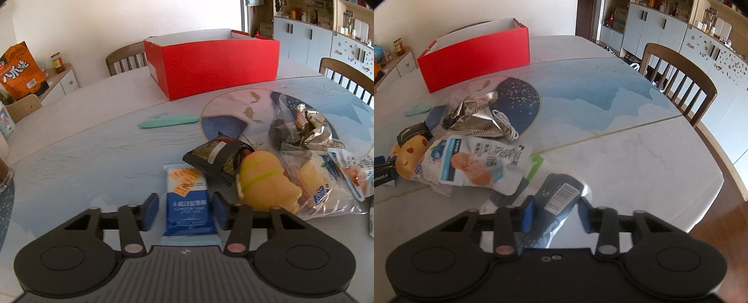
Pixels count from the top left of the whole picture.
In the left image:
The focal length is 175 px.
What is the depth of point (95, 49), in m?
0.86
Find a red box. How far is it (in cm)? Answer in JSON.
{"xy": [217, 67], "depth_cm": 30.1}
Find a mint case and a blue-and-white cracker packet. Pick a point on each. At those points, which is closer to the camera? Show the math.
Mint case: pixel (168, 121), depth ≈ 27.1 cm
Blue-and-white cracker packet: pixel (187, 203), depth ≈ 15.3 cm
Depths: 15.3 < 27.1
Closer: blue-and-white cracker packet
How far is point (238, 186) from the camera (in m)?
0.15
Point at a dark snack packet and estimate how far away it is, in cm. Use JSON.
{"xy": [217, 161], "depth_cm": 16.2}
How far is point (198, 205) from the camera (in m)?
0.15
